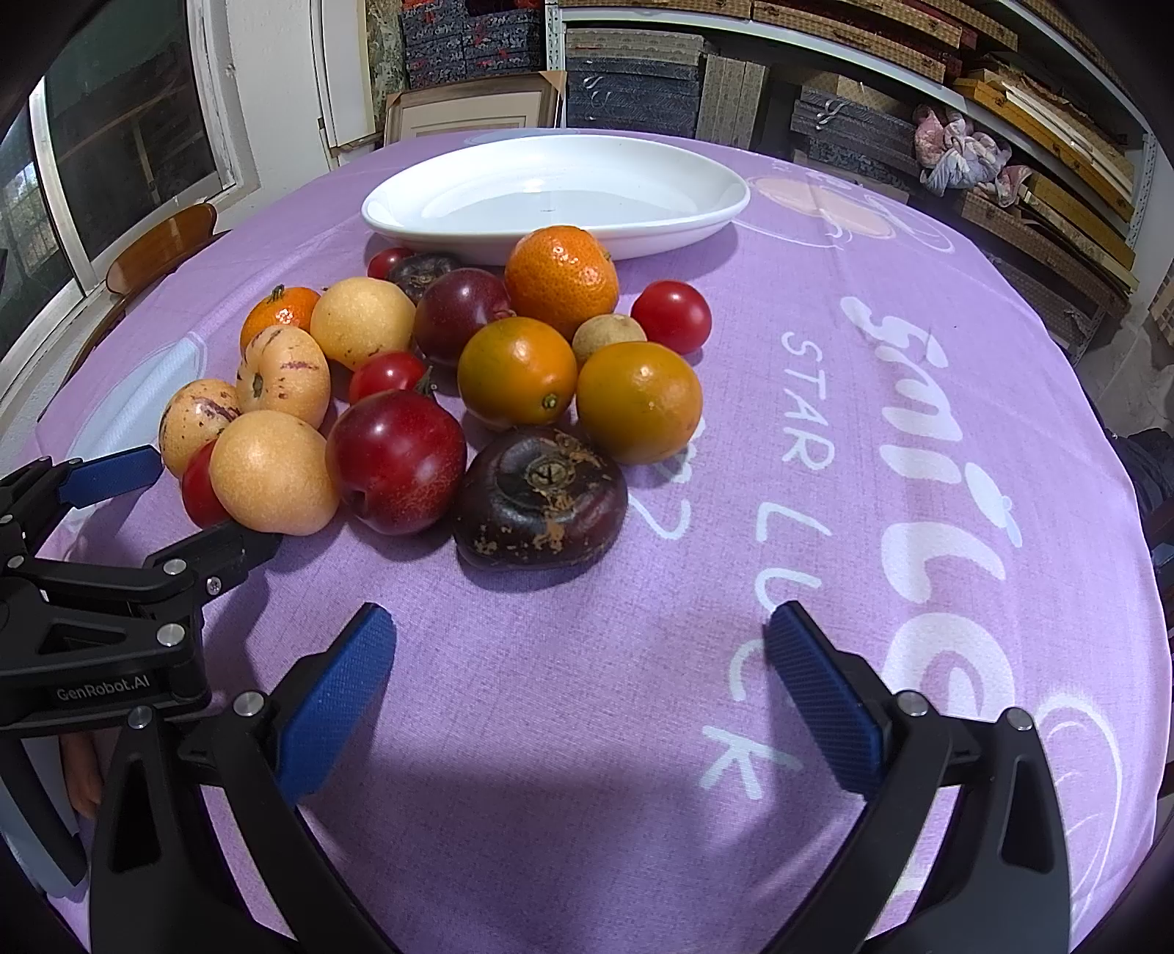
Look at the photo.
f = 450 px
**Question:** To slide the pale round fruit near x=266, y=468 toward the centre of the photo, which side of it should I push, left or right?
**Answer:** left

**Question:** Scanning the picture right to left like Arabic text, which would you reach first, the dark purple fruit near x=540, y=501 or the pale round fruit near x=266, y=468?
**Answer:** the dark purple fruit

